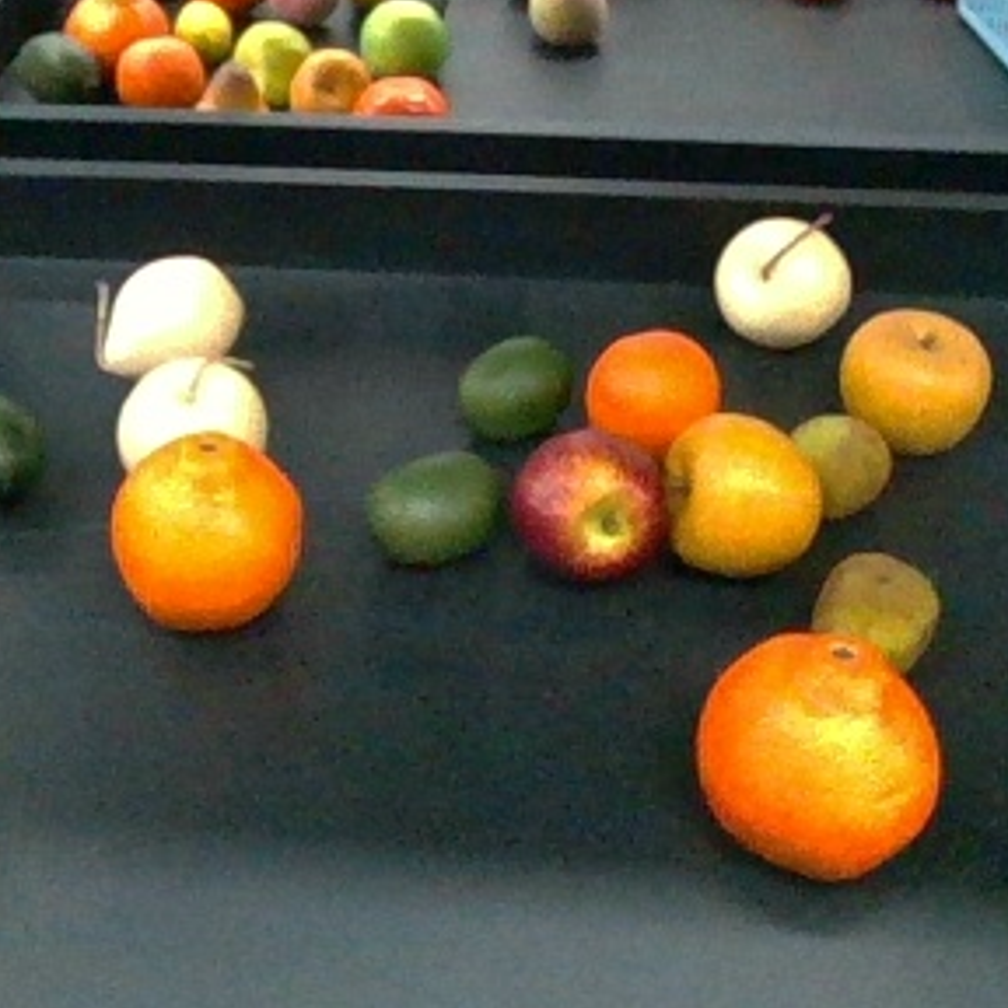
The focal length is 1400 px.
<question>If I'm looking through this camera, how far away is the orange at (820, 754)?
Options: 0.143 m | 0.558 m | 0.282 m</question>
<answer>0.558 m</answer>
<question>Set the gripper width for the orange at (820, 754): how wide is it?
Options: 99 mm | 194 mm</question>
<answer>99 mm</answer>
